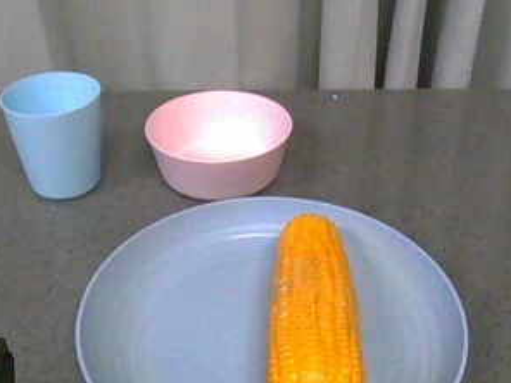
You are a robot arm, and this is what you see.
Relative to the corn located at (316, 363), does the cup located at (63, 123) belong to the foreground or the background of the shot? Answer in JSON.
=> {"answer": "the background"}
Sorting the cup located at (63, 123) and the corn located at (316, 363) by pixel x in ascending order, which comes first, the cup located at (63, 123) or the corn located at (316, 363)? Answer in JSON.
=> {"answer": "the cup"}
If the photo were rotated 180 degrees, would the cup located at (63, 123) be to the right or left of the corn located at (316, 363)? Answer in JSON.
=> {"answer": "right"}
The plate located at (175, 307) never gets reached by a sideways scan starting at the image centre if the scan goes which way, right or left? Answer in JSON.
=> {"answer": "right"}
